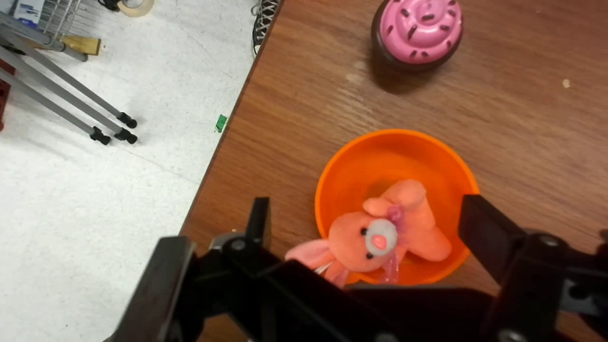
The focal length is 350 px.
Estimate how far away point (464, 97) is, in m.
0.222
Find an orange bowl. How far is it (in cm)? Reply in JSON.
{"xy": [391, 156], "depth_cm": 21.4}
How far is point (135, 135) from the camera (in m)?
1.056
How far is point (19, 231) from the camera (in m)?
1.080
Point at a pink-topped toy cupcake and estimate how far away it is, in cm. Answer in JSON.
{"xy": [416, 26], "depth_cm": 18.0}
